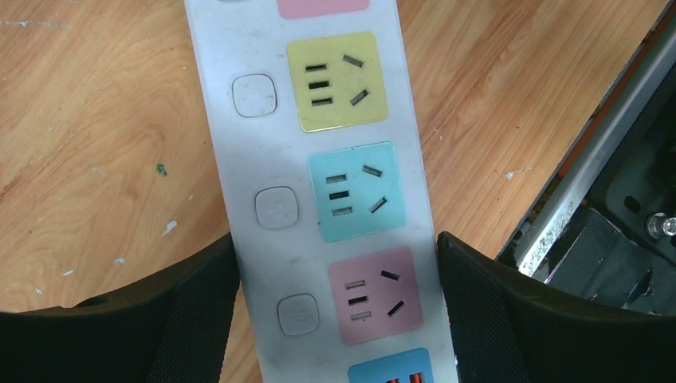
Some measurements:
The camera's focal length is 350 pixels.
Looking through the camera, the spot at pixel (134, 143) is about 148 mm away.
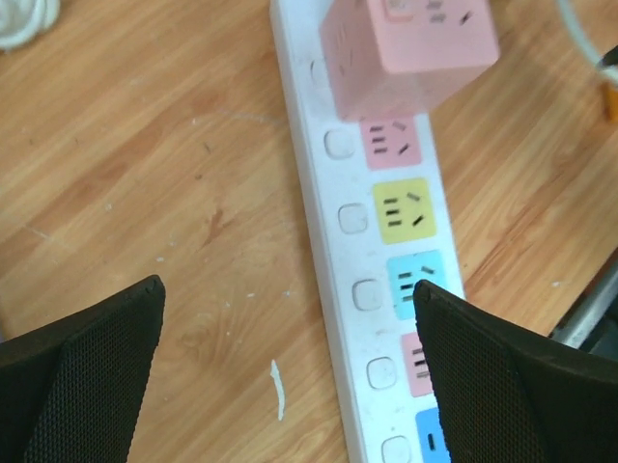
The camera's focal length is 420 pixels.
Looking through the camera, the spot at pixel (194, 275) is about 232 mm away.
